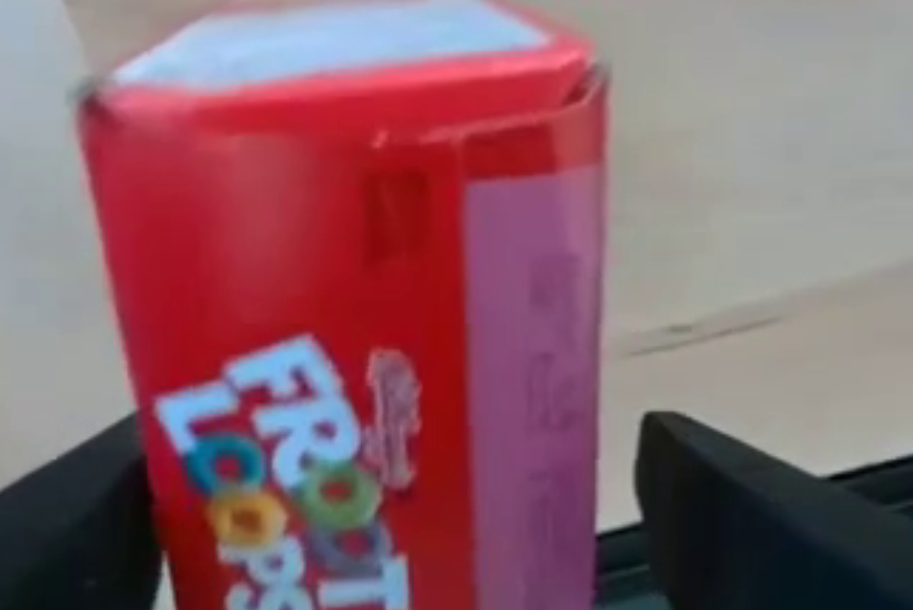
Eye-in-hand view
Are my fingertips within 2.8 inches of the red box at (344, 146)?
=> yes
